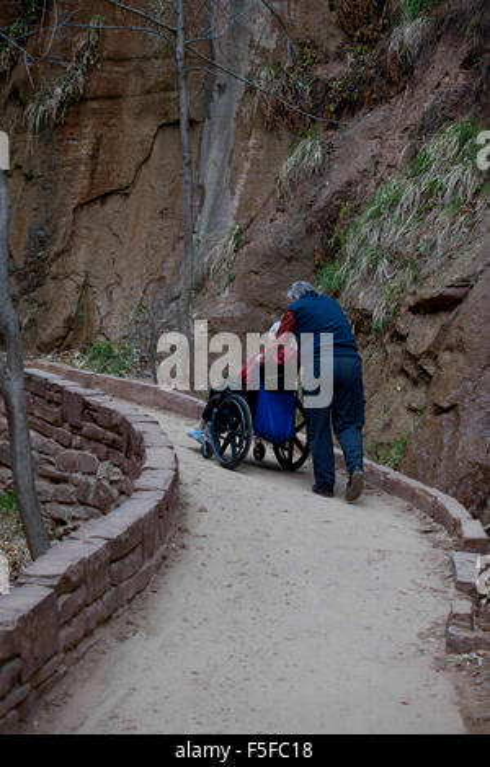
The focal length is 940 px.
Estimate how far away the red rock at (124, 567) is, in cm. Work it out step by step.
Opposite edges: (109, 578), (143, 555)
Real size ≈ 21.1 cm
Size in the image = sqrt((143 - 109)^2 + (578 - 555)^2) = 41 px
Depth = focal length * real size / size in the image = 940 * 21.1 / 41 = 483.8 cm
